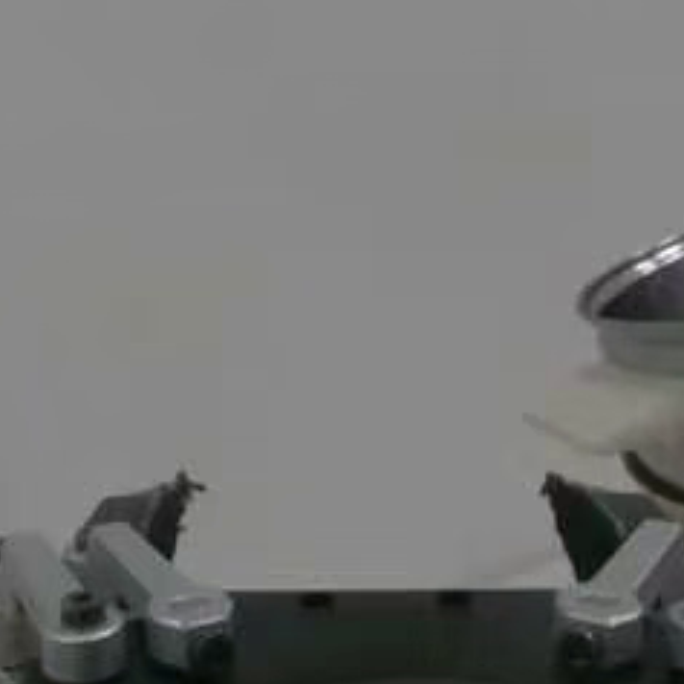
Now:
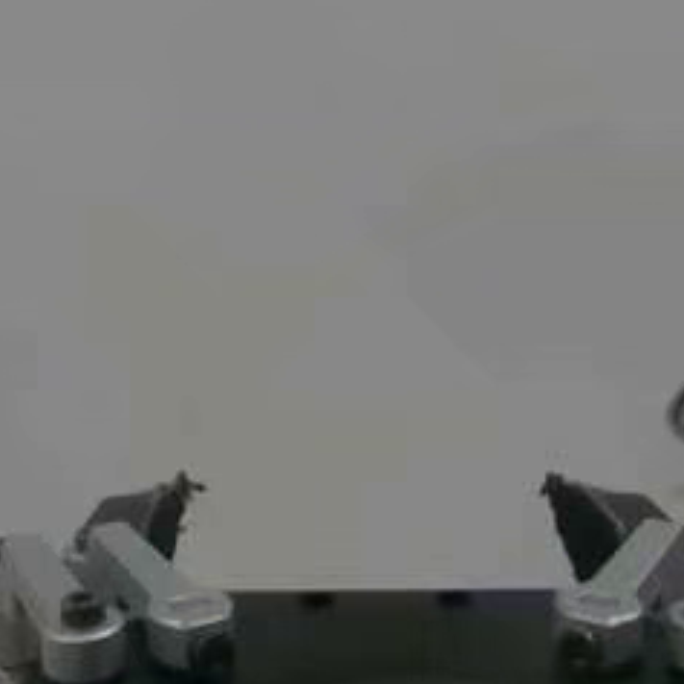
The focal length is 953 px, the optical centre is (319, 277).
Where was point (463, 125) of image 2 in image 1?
[388, 33]
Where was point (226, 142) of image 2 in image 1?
[149, 46]
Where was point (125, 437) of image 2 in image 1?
[48, 345]
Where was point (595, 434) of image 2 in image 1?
[515, 341]
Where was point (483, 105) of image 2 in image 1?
[408, 13]
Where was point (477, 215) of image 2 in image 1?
[402, 123]
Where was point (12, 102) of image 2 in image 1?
out of view
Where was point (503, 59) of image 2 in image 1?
out of view
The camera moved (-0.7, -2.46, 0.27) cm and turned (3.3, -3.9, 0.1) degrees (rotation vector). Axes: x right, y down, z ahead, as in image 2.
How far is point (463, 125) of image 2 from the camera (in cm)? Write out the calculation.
In image 1: (388, 33)
Lens distortion: small
Corrected for the turn = (388, 33) rotated by (-3.3, 3.9, -0.1) degrees = (452, 89)
Shift in y = 89 − 125 = -36 px
Pixels from centre = 89 − 277 = -188 px
Depth = (focal length × move down − pixels from centre × move ahead) ÷ shift = (953 × (-2.46) − (-188) × 0.27) ÷ (-36) = (-2344.38 − (-50.76)) ÷ (-36) = -2293.62 ÷ (-36) = 63.7 cm
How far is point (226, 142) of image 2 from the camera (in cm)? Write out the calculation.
In image 1: (149, 46)
Lens distortion: small
Corrected for the turn = (149, 46) rotated by (-3.3, 3.9, -0.1) degrees = (217, 106)
Shift in y = 106 − 142 = -36 px
Pixels from centre = 106 − 277 = -171 px
Depth = (focal length × move down − pixels from centre × move ahead) ÷ shift = (953 × (-2.46) − (-171) × 0.27) ÷ (-36) = (-2344.38 − (-46.17)) ÷ (-36) = -2298.21 ÷ (-36) = 63.8 cm
